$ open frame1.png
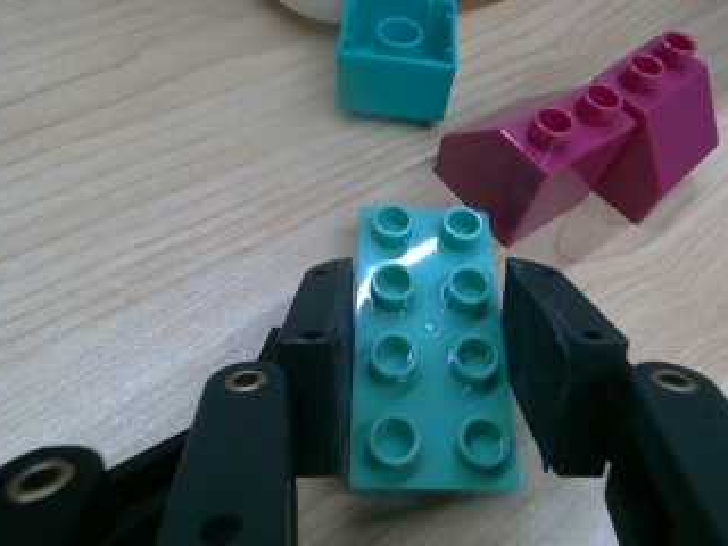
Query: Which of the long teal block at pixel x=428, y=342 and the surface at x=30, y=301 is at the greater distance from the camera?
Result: The surface at x=30, y=301 is the more distant one.
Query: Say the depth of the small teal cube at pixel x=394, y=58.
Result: Approximately 12.8 cm.
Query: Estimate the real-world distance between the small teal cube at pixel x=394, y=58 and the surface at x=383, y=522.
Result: ~10.9 cm
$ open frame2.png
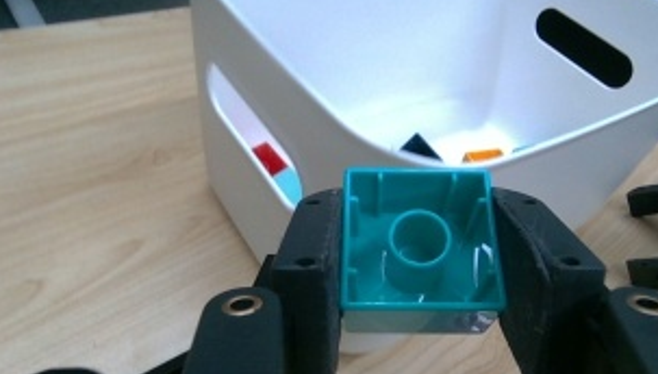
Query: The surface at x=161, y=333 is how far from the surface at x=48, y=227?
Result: Looks like 9.3 cm.
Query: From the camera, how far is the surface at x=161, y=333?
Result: Depth: 23.9 cm.
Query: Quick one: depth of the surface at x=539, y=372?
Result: About 7.2 cm from the camera.
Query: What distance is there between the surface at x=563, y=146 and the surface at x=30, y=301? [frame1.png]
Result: Estimated: 12.3 cm.
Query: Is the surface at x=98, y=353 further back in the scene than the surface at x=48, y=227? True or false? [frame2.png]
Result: False
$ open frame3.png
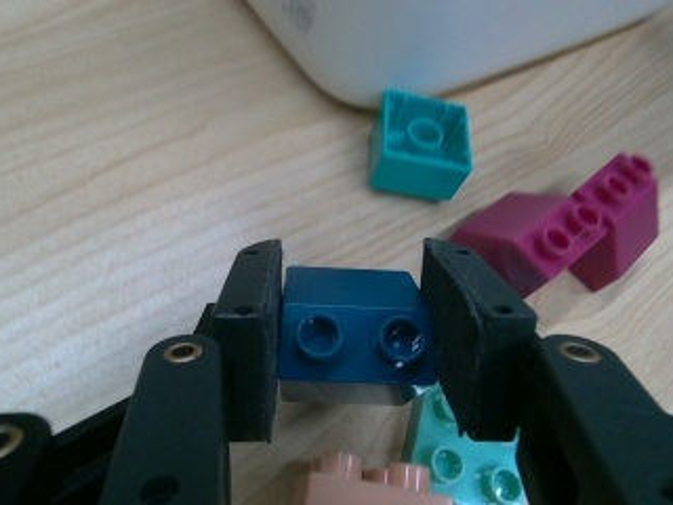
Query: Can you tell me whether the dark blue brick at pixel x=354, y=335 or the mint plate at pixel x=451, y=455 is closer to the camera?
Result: The dark blue brick is closer.
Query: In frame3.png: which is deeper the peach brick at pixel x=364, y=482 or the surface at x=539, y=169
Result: The surface at x=539, y=169, I'd say.
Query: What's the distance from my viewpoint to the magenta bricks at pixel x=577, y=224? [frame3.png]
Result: 14.4 cm from the camera.
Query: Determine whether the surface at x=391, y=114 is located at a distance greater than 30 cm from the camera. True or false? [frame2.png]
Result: True
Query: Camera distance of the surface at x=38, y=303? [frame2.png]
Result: Close to 24.0 cm.
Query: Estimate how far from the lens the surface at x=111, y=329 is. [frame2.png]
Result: The surface at x=111, y=329 sits about 23.6 cm away.
